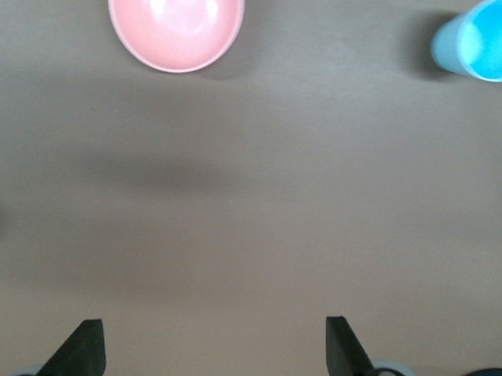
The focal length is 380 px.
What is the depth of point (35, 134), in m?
0.469
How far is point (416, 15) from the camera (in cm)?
41.2
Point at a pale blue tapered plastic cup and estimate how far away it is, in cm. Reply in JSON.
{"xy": [493, 43], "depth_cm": 39.5}
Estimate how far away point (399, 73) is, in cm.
43.0
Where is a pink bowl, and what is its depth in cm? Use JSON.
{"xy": [175, 1], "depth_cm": 40.6}
